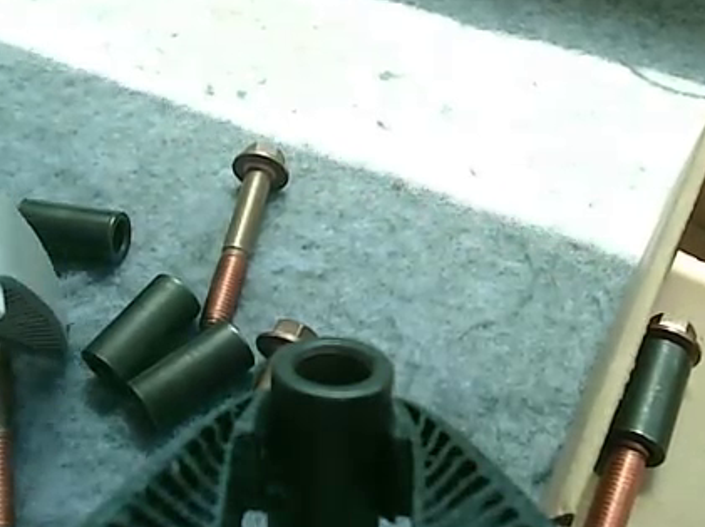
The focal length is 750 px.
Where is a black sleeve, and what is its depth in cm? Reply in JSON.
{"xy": [329, 497], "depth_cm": 11.6}
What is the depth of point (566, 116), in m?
0.32
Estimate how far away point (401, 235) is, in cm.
27.1
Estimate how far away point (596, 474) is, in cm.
21.9
